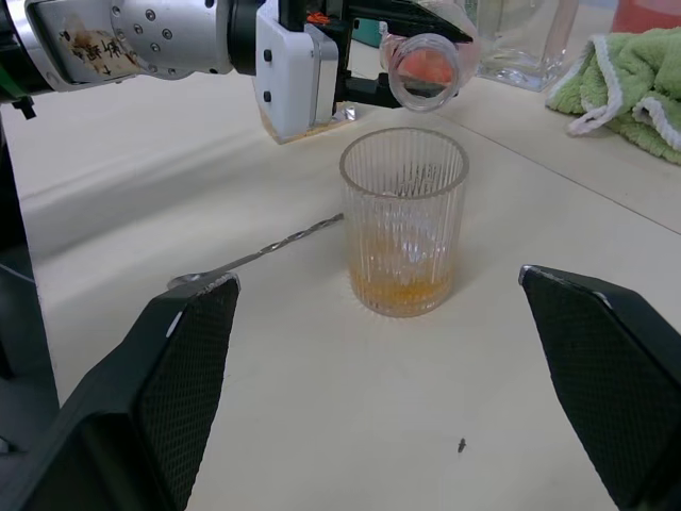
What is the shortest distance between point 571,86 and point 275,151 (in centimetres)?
29.9

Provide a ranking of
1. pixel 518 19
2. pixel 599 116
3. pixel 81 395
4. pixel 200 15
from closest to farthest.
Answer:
pixel 81 395, pixel 200 15, pixel 599 116, pixel 518 19

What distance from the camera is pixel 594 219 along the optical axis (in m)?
0.309

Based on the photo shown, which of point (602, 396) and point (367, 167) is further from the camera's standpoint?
point (367, 167)

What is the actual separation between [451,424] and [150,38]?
0.897ft

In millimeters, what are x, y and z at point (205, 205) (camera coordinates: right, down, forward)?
(-113, -39, 353)

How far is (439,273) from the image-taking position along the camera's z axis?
9.50 inches

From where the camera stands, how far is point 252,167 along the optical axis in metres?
0.390

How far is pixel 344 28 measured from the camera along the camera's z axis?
220mm

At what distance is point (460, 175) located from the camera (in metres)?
0.206

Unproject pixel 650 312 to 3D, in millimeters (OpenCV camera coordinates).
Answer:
(53, 10, 70)

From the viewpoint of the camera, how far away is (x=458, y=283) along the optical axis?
0.277 meters

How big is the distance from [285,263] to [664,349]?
0.827 feet

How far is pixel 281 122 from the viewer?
8.80 inches

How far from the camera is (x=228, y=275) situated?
0.330ft

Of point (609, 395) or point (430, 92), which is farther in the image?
point (430, 92)

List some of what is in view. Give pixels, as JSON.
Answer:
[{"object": "ribbed glass", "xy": [404, 219]}]

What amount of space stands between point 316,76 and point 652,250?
254 millimetres
